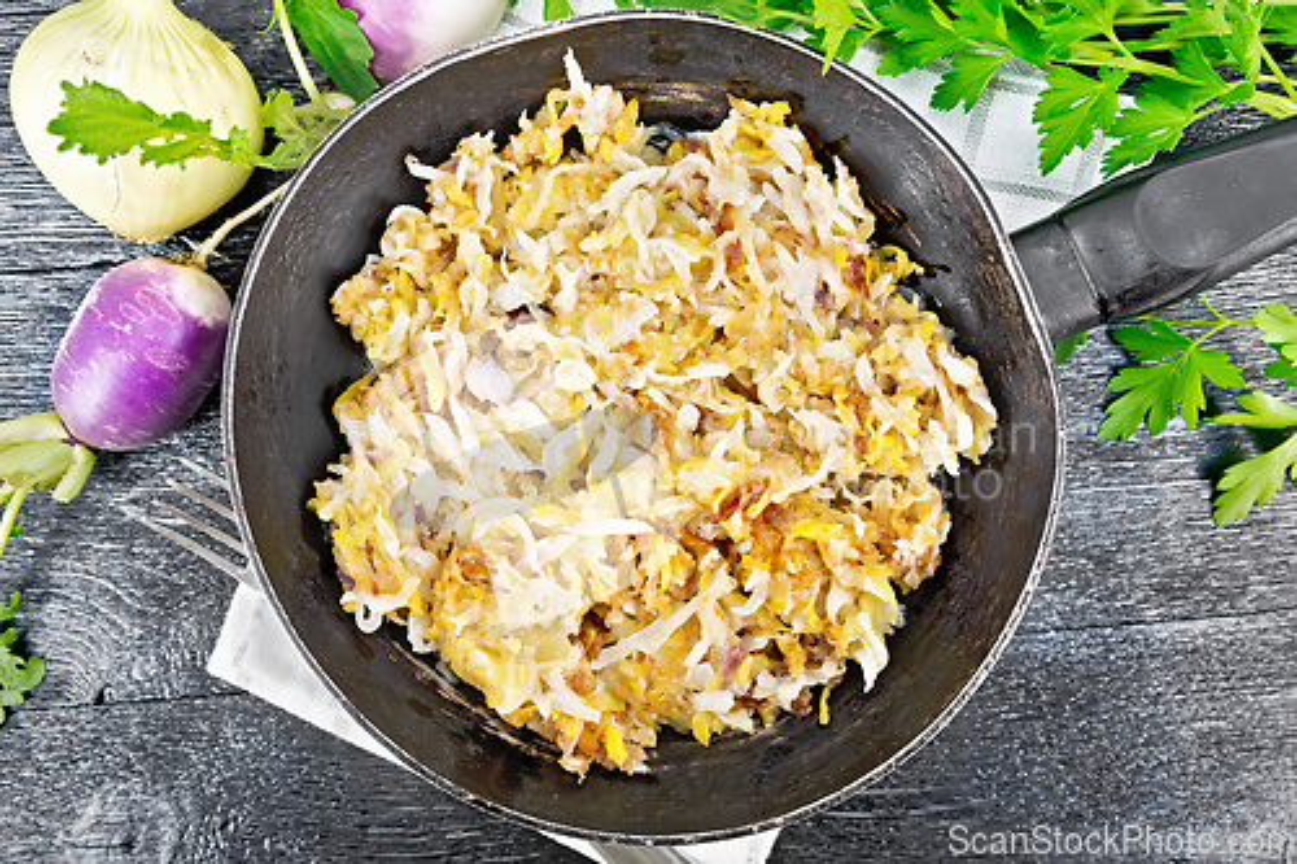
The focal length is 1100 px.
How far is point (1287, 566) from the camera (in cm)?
36.8
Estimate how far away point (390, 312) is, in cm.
29.0
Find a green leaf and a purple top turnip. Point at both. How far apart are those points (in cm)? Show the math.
Green leaf: at (136, 128), depth ≈ 28.8 cm
Purple top turnip: at (141, 354), depth ≈ 32.1 cm
Difference in the image plane ≈ 5.9 cm
Depth difference = 32.1 − 28.8 = 3.3 cm
Distance = √(difference in the image plane² + depth difference²) = √(5.9² + 3.3²) = 6.8 cm
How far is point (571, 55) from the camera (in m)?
0.285
